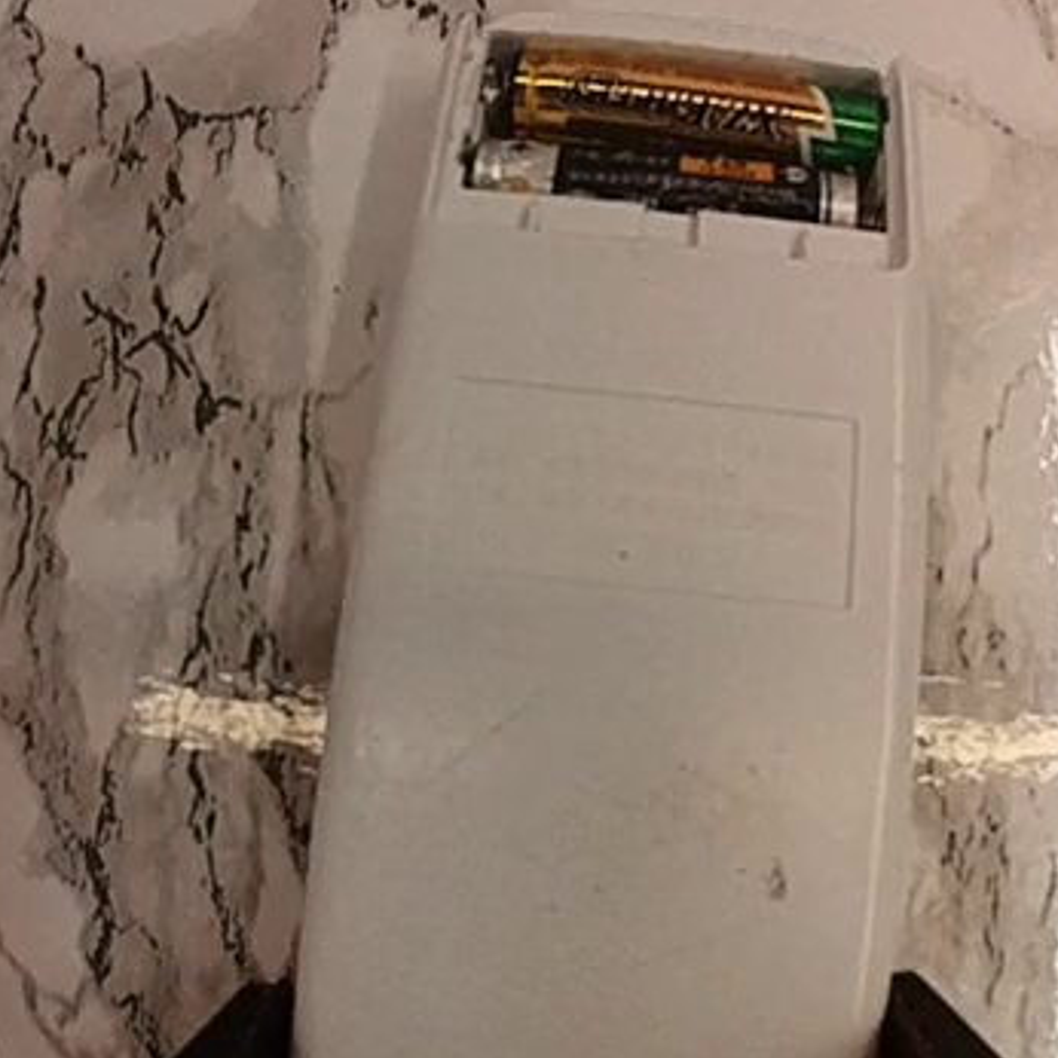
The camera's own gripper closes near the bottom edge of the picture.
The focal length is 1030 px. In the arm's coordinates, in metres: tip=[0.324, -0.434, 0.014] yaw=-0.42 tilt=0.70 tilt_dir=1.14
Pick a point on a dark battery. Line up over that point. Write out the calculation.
Dark battery: at (616, 172)
Spot straight below the gripper: (580, 1035)
Error right in the image ~ 0.006 m
Error up in the image ~ 0.088 m
Image right, in the arm's axes = (cos(yaw), sin(yaw)) = (cos(-0.42), sin(-0.42)) = (0.913, -0.408)
Image up, in the arm's axes = (-sin(yaw), cos(yaw)) = (0.408, 0.913)
Move = error right * image right + error up * image up = 0.006 * (0.913, -0.408) + 0.088 * (0.408, 0.913) = (0.041, 0.078) m
Target = tip + move = (0.324, -0.434) + (0.041, 0.078) = (0.365, -0.356) m
Length of the move = sqrt(0.041**2 + 0.078**2) = 0.088 m
Lined up before moving (within 0.02 m)? 0.088 >= 0.02, so no
